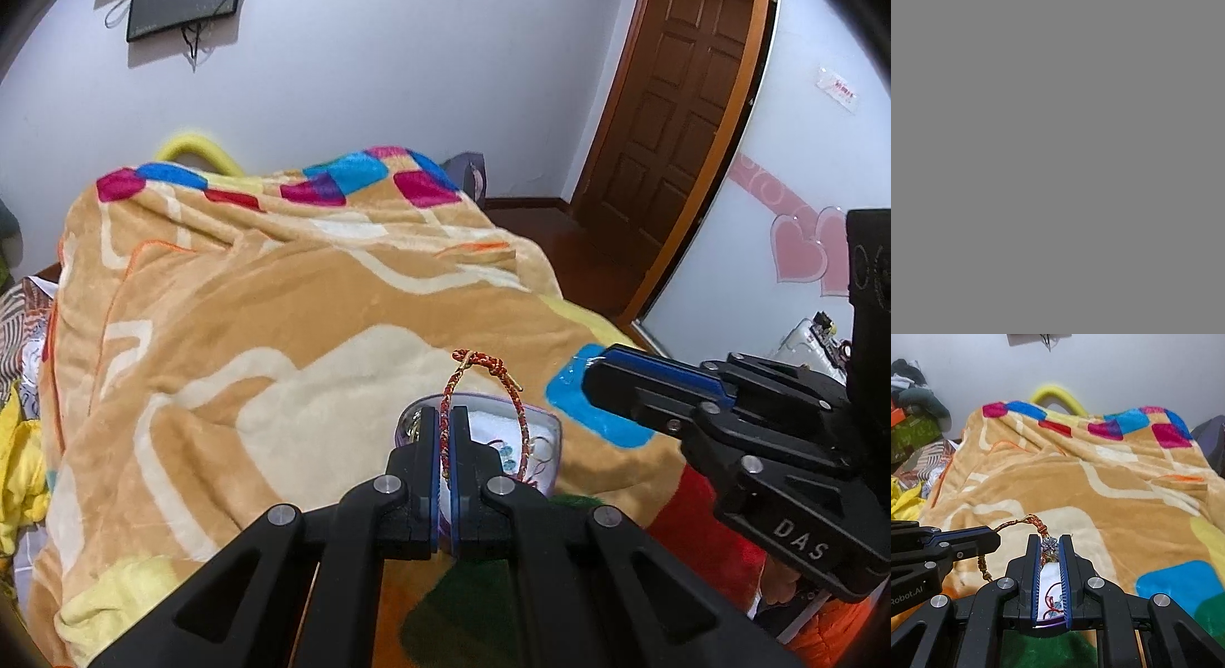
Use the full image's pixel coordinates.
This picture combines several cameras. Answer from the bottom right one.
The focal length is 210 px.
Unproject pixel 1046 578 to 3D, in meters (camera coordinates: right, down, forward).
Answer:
(-0.012, 0.082, 0.217)

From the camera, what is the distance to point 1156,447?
55.4 centimetres

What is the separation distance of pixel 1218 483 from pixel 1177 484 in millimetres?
121

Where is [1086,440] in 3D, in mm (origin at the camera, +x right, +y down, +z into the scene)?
(86, -184, 630)

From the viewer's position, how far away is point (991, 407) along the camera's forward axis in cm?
64.5

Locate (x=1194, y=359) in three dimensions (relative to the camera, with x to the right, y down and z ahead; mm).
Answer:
(869, -849, 902)

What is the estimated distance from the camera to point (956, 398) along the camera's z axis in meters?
1.42

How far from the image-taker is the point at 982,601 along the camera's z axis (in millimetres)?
67

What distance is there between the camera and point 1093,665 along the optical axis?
146mm

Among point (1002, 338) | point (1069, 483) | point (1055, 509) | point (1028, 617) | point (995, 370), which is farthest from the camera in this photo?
point (995, 370)

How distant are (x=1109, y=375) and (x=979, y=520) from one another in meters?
1.23

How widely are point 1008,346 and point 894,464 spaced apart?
132.0 centimetres

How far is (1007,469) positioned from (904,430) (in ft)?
4.64

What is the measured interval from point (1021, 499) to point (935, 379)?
1.67 m

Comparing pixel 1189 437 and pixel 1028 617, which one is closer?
pixel 1028 617

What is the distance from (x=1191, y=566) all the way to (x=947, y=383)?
1.82m

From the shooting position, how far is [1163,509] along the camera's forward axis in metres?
0.29

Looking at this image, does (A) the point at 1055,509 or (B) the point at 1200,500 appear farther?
(B) the point at 1200,500

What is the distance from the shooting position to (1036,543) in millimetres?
111

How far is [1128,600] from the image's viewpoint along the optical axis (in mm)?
72

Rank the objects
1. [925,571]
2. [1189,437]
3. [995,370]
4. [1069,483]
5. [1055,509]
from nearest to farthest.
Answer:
[925,571] < [1055,509] < [1069,483] < [1189,437] < [995,370]

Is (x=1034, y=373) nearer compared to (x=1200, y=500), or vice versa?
(x=1200, y=500)

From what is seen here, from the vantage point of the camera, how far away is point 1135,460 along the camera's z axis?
1.733ft
